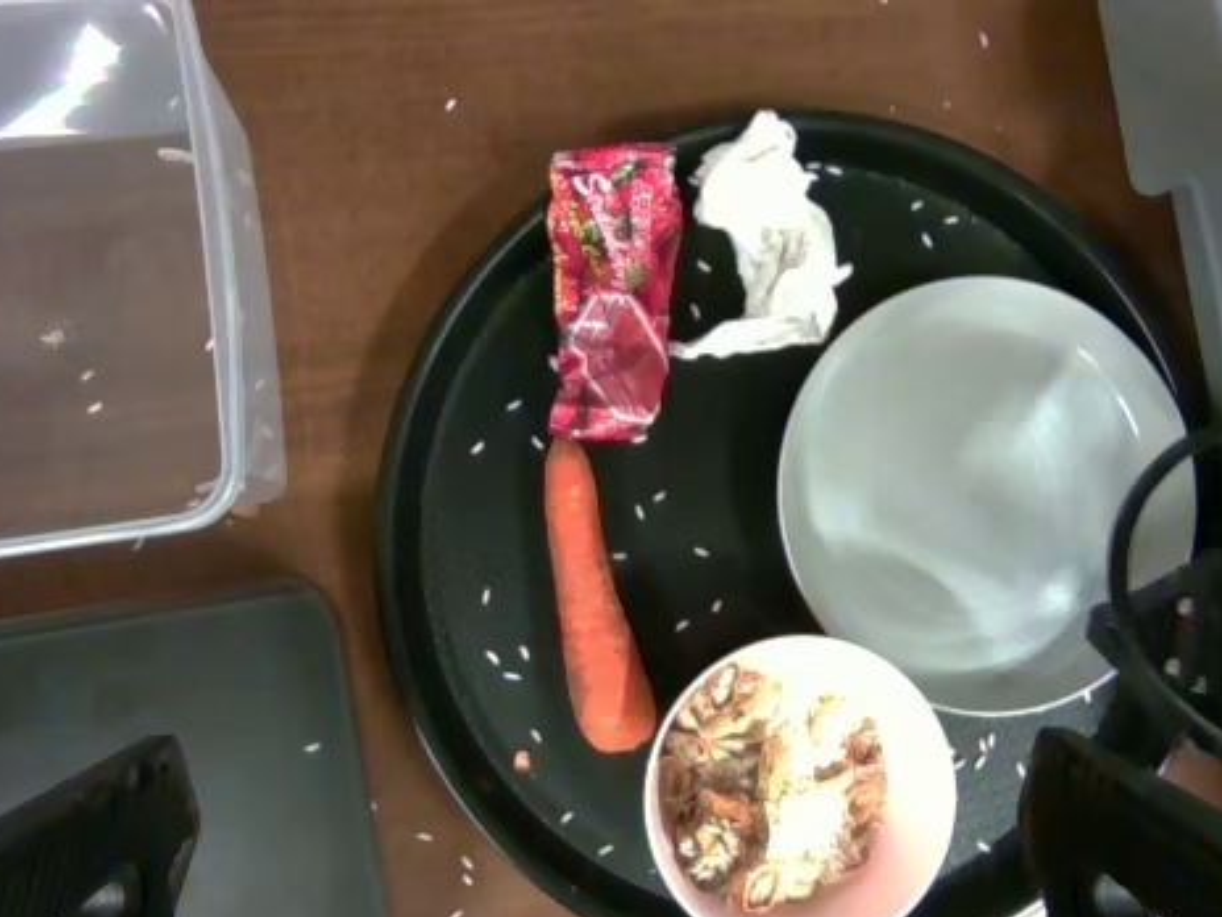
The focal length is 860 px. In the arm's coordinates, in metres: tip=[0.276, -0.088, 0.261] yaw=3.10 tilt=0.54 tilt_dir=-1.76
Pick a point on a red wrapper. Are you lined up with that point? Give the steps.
Red wrapper: at (617, 209)
Spot straight below the gripper: (555, 609)
Gap right in the image ≈ 0.023 m
Gap up in the image ≈ 0.166 m
Image right, in the arm's axes = (cos(yaw), sin(yaw)) = (cos(3.10), sin(3.10)) = (-0.999, 0.042)
Image up, in the arm's axes = (-sin(yaw), cos(yaw)) = (-0.042, -0.999)
Move = gap right × image right + gap up × image up = 0.023 × (-0.999, 0.042) + 0.166 × (-0.042, -0.999) = (-0.030, -0.165) m
Target = tip + move = (0.276, -0.088) + (-0.030, -0.165) = (0.246, -0.253) m
Length of the move = √((-0.030)² + (-0.165)²) = 0.168 m
Lined up (within 0.02 m)? 0.168 ≥ 0.02, so no
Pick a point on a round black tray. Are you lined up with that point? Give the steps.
Round black tray: at (464, 554)
Spot straight below the gripper: (555, 609)
Gap right in the image ≈ -0.038 m
Gap up in the image ≈ 0.021 m
Image right, in the arm's axes = (cos(yaw), sin(yaw)) = (cos(3.10), sin(3.10)) = (-0.999, 0.042)
Image up, in the arm's axes = (-sin(yaw), cos(yaw)) = (-0.042, -0.999)
Move = gap right × image right + gap up × image up = -0.038 × (-0.999, 0.042) + 0.021 × (-0.042, -0.999) = (0.037, -0.023) m
Target = tip + move = (0.276, -0.088) + (0.037, -0.023) = (0.313, -0.111) m
Length of the move = √(0.037² + (-0.023)²) = 0.044 m
Lined up (within 0.02 m)? 0.044 ≥ 0.02, so no
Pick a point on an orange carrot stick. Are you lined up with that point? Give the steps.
Orange carrot stick: at (609, 694)
Spot straight below the gripper: (555, 609)
Gap right in the image ≈ 0.021 m
Gap up in the image ≈ -0.032 m
Image right, in the arm's axes = (cos(yaw), sin(yaw)) = (cos(3.10), sin(3.10)) = (-0.999, 0.042)
Image up, in the arm's axes = (-sin(yaw), cos(yaw)) = (-0.042, -0.999)
Move = gap right × image right + gap up × image up = 0.021 × (-0.999, 0.042) + (-0.032) × (-0.042, -0.999) = (-0.020, 0.033) m
Target = tip + move = (0.276, -0.088) + (-0.020, 0.033) = (0.256, -0.055) m
Length of the move = √((-0.020)² + 0.033²) = 0.039 m
Lined up (within 0.02 m)? 0.039 ≥ 0.02, so no
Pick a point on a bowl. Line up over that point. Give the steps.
Bowl: at (815, 662)
Spot straight below the gripper: (555, 609)
Gap right in the image ≈ 0.105 m
Gap up in the image ≈ -0.021 m
Image right, in the arm's axes = (cos(yaw), sin(yaw)) = (cos(3.10), sin(3.10)) = (-0.999, 0.042)
Image up, in the arm's axes = (-sin(yaw), cos(yaw)) = (-0.042, -0.999)
Move = gap right × image right + gap up × image up = 0.105 × (-0.999, 0.042) + (-0.021) × (-0.042, -0.999) = (-0.104, 0.025) m
Target = tip + move = (0.276, -0.088) + (-0.104, 0.025) = (0.172, -0.063) m
Length of the move = √((-0.104)² + 0.025²) = 0.107 m
Lined up to begin with (within 0.02 m)? 0.107 ≥ 0.02, so no
